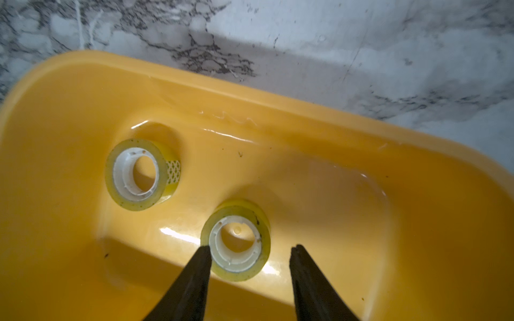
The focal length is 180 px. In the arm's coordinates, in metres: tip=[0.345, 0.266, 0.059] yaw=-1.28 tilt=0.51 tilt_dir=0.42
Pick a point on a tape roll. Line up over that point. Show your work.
Tape roll: pixel (131, 197)
Spot straight below the gripper: (255, 240)
Offset right in the image ≈ -0.089 m
Offset up in the image ≈ 0.024 m
Image right, in the arm's axes = (cos(yaw), sin(yaw)) = (cos(-1.28), sin(-1.28)) = (0.287, -0.958)
Image up, in the arm's axes = (-sin(yaw), cos(yaw)) = (0.958, 0.287)
Move = offset right × image right + offset up × image up = -0.089 × (0.287, -0.958) + 0.024 × (0.958, 0.287) = (-0.003, 0.092) m
New position = tip + move = (0.345, 0.266) + (-0.003, 0.092) = (0.342, 0.358) m
Length of the move = √((-0.003)² + 0.092²) = 0.092 m
Lined up already (within 0.02 m)? 0.092 ≥ 0.02, so no
